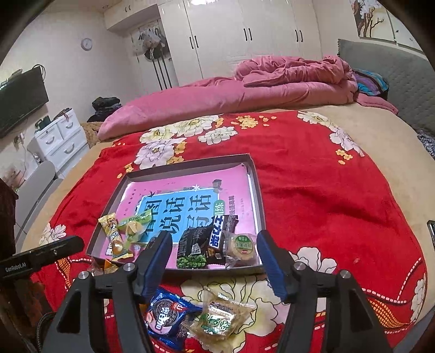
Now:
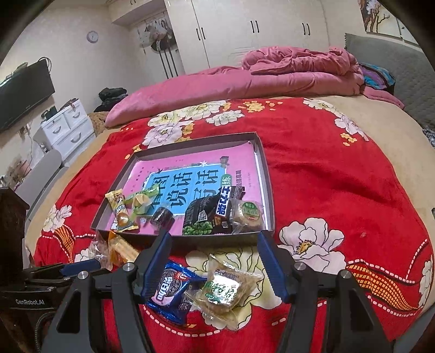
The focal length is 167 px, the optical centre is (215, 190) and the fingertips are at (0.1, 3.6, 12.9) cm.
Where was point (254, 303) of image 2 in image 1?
[248, 331]
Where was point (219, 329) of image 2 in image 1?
out of view
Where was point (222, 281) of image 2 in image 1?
[217, 314]
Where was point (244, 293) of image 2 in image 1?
[238, 322]
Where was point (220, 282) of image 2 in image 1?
[215, 315]
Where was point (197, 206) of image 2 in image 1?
[190, 238]
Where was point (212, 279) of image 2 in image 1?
[207, 311]
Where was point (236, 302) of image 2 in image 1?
[231, 332]
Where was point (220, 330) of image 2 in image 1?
out of view
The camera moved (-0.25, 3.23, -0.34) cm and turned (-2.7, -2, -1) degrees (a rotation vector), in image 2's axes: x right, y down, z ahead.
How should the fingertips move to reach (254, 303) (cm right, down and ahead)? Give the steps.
In image 1: (248, 331)
Lens distortion: too large to triangulate
Depth by eye ≈ 14.4 cm
Right of the camera ≈ 4.1 cm
Down from the camera ≈ 12.1 cm
Offset = (right, down, depth) − fingertips = (4.1, 12.1, 14.4) − (0.1, 3.6, 12.9) = (4.0, 8.5, 1.5) cm
If I closed now, would that point be between the fingertips? no
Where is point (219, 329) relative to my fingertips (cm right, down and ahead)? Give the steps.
In image 1: out of view, so can't triangulate
Depth by eye ≈ 13.2 cm
Right of the camera ≈ 0.4 cm
Down from the camera ≈ 14.9 cm
Offset = (right, down, depth) − fingertips = (0.4, 14.9, 13.2) − (0.1, 3.6, 12.9) = (0.3, 11.3, 0.3) cm
If I closed now, would that point be between the fingertips? no
